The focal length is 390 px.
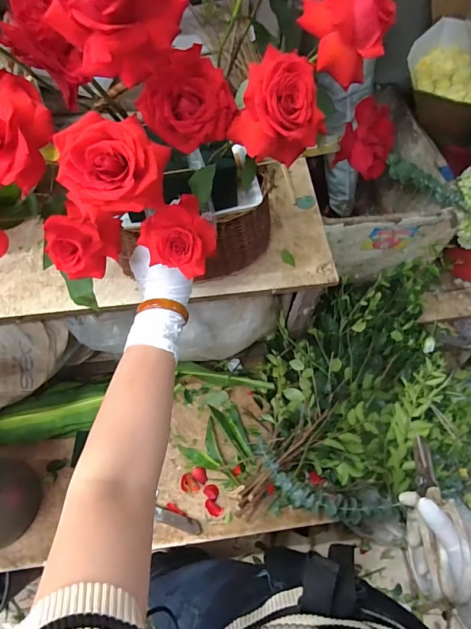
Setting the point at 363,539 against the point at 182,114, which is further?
the point at 363,539

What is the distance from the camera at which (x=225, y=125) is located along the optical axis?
0.333m

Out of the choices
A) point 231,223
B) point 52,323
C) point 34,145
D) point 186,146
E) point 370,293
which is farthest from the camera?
point 370,293

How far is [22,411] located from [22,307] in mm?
436

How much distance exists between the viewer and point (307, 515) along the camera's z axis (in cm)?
88.6

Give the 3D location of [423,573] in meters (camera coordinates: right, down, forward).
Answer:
(0.198, 0.272, 0.407)

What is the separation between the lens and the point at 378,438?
88.7 centimetres

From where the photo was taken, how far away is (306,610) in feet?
1.043

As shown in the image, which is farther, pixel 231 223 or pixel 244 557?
pixel 244 557

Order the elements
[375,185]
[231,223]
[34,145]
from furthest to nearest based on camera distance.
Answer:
[375,185], [231,223], [34,145]

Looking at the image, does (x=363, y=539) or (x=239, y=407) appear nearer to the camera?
(x=239, y=407)

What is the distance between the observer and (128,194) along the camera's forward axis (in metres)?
0.289

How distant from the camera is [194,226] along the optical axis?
38.1 centimetres

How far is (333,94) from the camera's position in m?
0.875

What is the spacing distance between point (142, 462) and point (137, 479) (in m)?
0.015

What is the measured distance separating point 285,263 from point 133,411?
1.372ft

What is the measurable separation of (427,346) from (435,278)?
18.4 cm

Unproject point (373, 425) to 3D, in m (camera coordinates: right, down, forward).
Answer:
(0.320, 0.257, 0.894)

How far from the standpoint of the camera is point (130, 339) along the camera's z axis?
440 mm

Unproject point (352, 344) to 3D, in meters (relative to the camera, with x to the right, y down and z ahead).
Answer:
(0.286, 0.073, 0.950)

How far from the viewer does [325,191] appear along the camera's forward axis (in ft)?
3.802

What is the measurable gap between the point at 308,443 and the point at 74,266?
0.653 meters

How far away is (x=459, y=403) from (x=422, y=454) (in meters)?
0.659
